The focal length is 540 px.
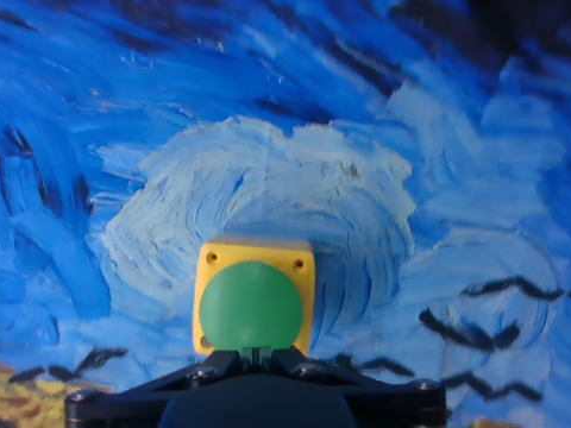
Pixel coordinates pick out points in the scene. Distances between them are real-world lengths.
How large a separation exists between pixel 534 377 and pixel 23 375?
375 mm

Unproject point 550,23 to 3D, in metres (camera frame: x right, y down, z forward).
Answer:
(0.180, -0.130, 0.374)

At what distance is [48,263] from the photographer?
394 millimetres

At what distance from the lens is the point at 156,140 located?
385 mm

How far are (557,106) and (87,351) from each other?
37.9 cm

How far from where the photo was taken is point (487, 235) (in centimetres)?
38.8

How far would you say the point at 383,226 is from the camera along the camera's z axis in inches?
15.32

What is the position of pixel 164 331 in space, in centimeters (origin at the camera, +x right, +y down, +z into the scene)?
(-9.0, 8.7, 39.7)

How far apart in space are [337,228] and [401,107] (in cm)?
9.7

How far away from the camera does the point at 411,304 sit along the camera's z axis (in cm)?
39.3

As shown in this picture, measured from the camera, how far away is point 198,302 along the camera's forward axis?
1.068 ft

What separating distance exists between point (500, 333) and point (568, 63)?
19.4 cm

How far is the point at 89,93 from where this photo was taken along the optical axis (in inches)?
15.06

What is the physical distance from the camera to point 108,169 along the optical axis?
0.388 m

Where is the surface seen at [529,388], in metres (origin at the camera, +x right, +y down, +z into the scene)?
(0.175, 0.125, 0.397)

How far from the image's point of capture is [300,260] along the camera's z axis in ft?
1.076

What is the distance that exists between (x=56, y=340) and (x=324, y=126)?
25.3 centimetres

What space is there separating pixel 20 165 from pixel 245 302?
0.208 m
